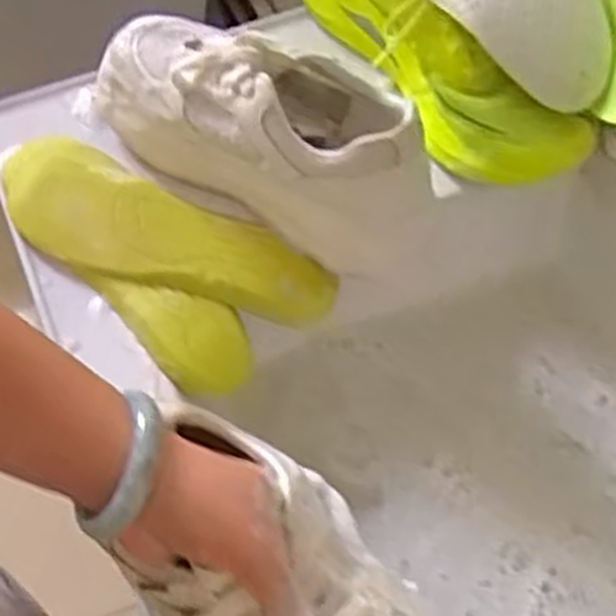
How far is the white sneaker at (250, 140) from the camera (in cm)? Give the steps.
Opposite edges: (111, 40), (423, 218)
Physical size across the view ~ 23.3 cm
Size in the image = sqrt((423 - 111)**2 + (218 - 40)**2) = 359 px
Focal length ~ 930 px
Distance from the camera = focal length * physical size / size in the image = 930 * 23.3 / 359 = 60.4 cm
